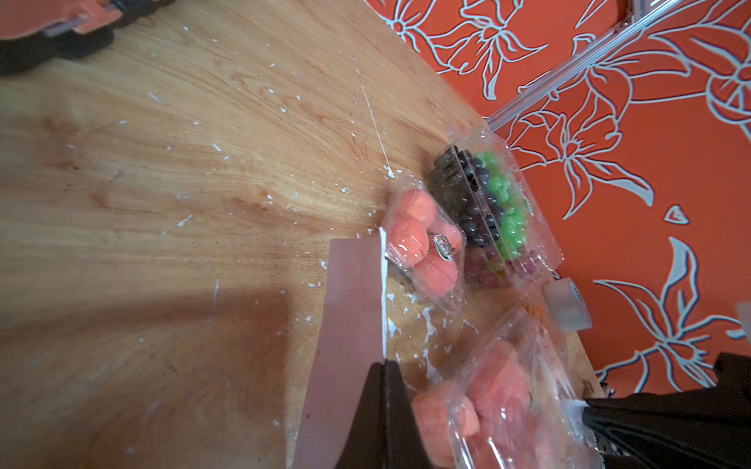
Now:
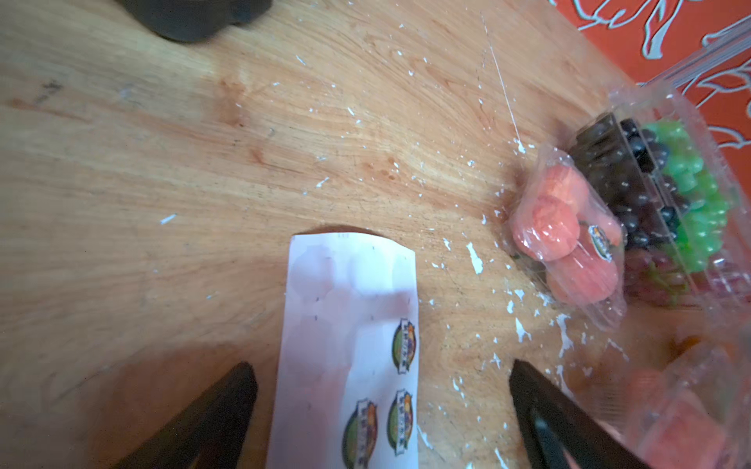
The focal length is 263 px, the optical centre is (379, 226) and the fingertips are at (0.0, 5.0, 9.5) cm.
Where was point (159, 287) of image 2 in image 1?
out of view
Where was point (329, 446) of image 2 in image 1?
out of view
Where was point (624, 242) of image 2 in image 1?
[464, 244]
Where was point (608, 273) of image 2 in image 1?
[450, 270]
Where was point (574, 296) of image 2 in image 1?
[429, 292]
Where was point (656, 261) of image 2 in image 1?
[488, 255]
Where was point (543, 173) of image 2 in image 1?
[401, 196]
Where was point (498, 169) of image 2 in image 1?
[370, 193]
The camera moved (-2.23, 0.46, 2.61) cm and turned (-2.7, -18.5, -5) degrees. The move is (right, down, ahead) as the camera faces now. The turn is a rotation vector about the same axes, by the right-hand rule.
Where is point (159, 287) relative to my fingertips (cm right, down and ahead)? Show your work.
Match in image 1: out of view, so can't triangulate
Estimated depth ≈ 9.2 cm
Right of the camera ≈ -7.8 cm
Down from the camera ≈ 2.0 cm
From the fingertips = (right, down, depth) − fingertips = (-7.8, 2.0, 9.2) − (0.0, 5.0, 9.5) = (-7.8, -3.0, -0.3) cm
Between the fingers? no
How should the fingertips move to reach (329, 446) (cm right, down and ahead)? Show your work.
Match in image 1: out of view, so can't triangulate
Estimated depth ≈ 9.2 cm
Right of the camera ≈ -1.8 cm
Down from the camera ≈ 7.3 cm
From the fingertips = (right, down, depth) − fingertips = (-1.8, 7.3, 9.2) − (0.0, 5.0, 9.5) = (-1.8, 2.3, -0.3) cm
Between the fingers? no
